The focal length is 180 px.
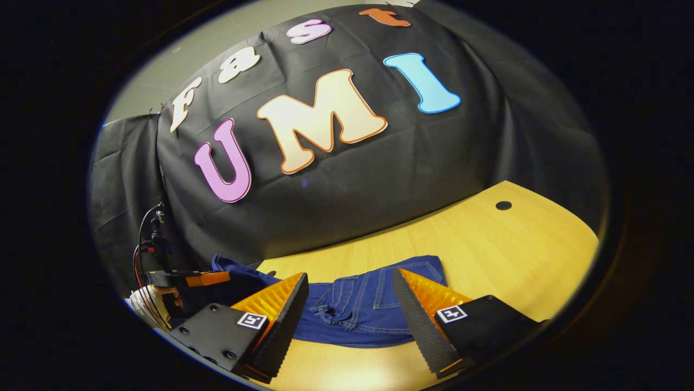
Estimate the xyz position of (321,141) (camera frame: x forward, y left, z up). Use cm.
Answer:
(48.8, 7.8, 19.8)

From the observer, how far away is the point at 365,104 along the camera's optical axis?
1.493 ft

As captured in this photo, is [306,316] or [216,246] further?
[216,246]

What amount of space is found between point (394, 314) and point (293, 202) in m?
0.465

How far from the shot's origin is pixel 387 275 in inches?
12.40

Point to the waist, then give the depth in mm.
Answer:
[374, 298], 272 mm

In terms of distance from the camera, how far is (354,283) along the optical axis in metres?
0.340

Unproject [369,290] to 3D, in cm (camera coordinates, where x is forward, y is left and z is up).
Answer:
(29.8, -4.3, -20.3)

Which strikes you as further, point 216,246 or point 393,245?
point 216,246

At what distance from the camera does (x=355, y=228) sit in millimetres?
577

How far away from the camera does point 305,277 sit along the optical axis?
13.5cm

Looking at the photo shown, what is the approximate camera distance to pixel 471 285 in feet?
0.751

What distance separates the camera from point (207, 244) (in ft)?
2.207

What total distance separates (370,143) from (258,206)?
0.445 metres

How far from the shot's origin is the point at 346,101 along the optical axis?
17.99 inches

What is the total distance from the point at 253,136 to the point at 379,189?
0.470 m

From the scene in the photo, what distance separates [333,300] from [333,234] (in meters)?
0.295

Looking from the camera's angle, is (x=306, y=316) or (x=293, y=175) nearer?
(x=306, y=316)
